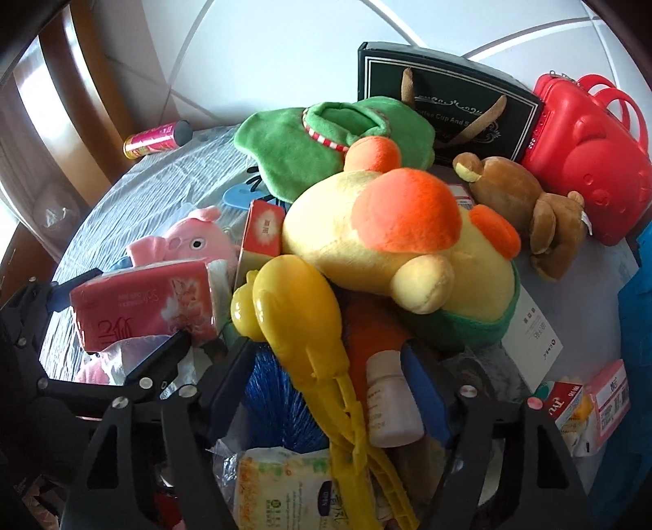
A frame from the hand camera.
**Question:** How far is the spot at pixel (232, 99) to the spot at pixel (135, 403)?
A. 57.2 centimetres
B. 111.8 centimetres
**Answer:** A. 57.2 centimetres

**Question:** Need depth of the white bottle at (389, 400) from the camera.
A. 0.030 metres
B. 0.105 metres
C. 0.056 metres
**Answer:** B. 0.105 metres

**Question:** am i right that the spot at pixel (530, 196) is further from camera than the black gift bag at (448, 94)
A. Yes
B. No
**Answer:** B. No

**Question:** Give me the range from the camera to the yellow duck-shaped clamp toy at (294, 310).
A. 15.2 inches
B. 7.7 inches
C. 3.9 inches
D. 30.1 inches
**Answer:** C. 3.9 inches

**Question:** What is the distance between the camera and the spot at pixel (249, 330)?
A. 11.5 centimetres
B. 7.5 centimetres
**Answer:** A. 11.5 centimetres

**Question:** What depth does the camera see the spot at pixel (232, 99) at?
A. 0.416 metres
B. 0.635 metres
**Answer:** A. 0.416 metres

